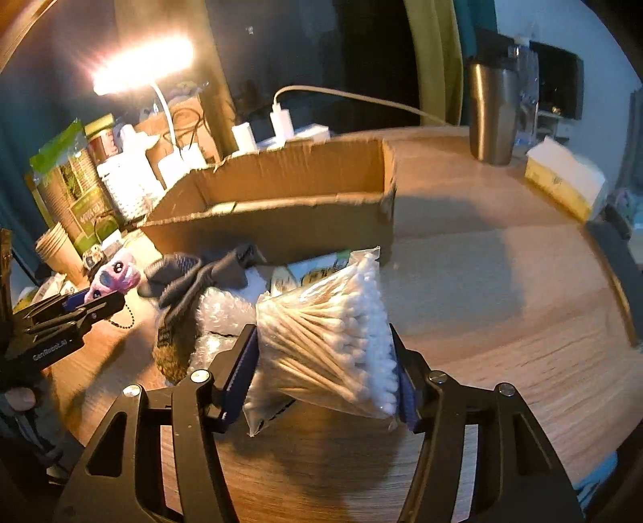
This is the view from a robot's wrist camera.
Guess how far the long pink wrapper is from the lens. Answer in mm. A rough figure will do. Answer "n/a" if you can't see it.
n/a
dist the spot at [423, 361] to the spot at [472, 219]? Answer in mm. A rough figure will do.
about 197 mm
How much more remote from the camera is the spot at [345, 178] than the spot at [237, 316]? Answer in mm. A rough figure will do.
about 124 mm
